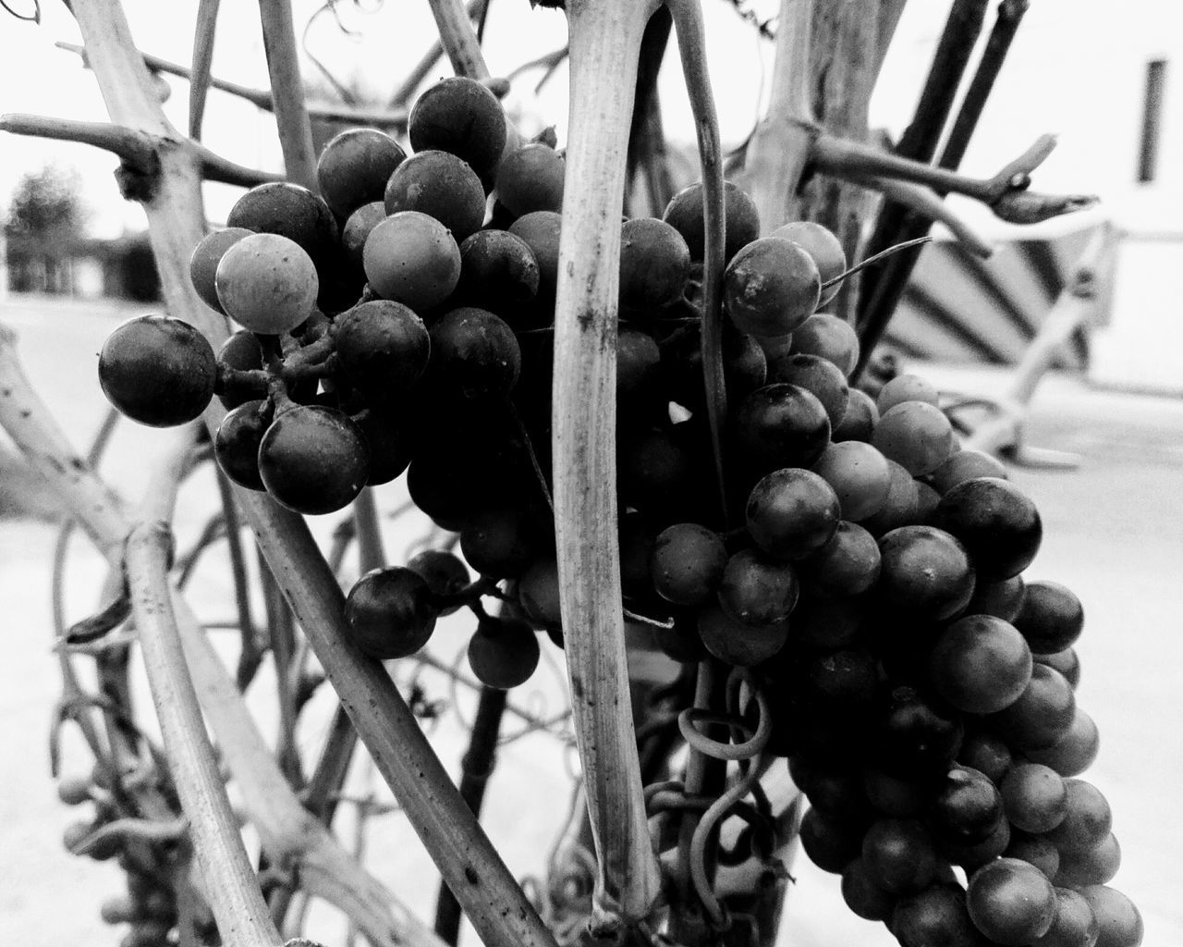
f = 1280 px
Width-wise, the grape cluster at <702, 569> comes in at 3.1 inches.
When the dark grape at <157, 371> and the curled tendril at <729, 753> are compared by camera distance, the farther is the curled tendril.
The estimated length of the grape cluster at <702, 569> is 6.6 inches.
Measured across, the curled tendril at <729, 753> comes to 0.6 inches.
A grasp on the dark grape at <157, 371> requires a jaw opening of about 0.6 inches.
